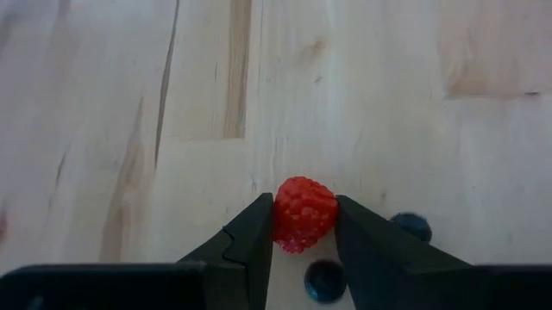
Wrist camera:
Point x=146, y=256 and the red raspberry near x=304, y=213 sit about 7.6 centimetres from each other.
Comparing point x=432, y=58 with the red raspberry near x=304, y=213, the object at greater depth is point x=432, y=58.
Relative to the camera, point x=146, y=256 sits at a depth of 12.2 centimetres.
The nearer to the camera, of point x=479, y=47 and point x=143, y=80, is point x=479, y=47.
